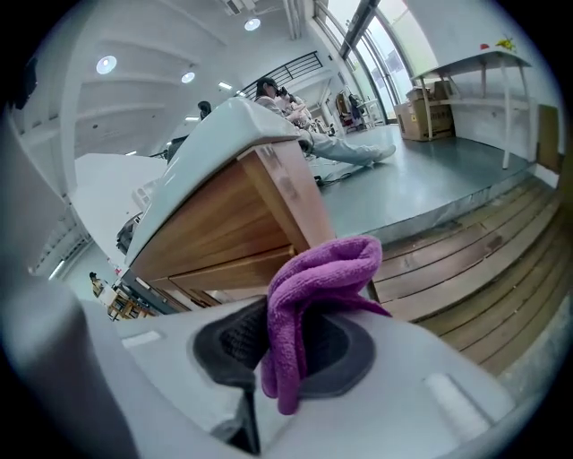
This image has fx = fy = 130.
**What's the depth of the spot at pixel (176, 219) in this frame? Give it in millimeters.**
113

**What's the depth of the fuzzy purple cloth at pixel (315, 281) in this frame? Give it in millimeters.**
73

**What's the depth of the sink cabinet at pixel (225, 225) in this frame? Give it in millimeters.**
99

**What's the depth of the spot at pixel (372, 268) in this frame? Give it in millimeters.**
69

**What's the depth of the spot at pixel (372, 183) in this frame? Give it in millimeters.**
870

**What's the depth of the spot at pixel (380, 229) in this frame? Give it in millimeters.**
544

